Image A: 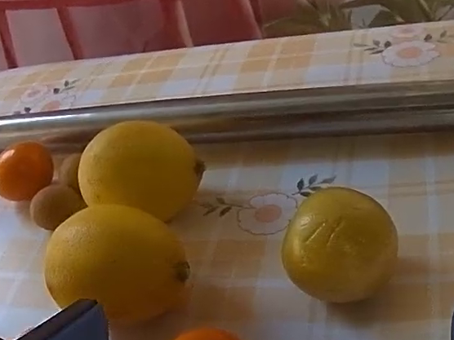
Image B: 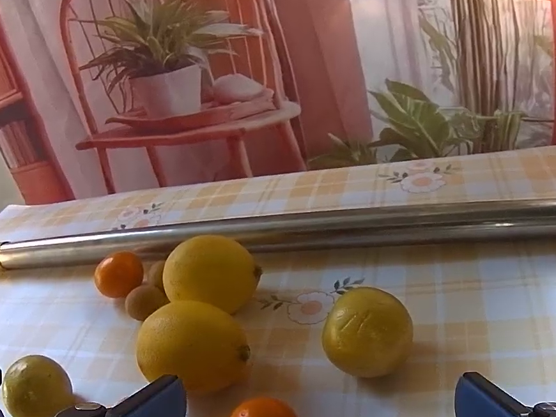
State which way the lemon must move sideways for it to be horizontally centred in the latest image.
Left

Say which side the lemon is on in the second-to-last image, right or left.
Right

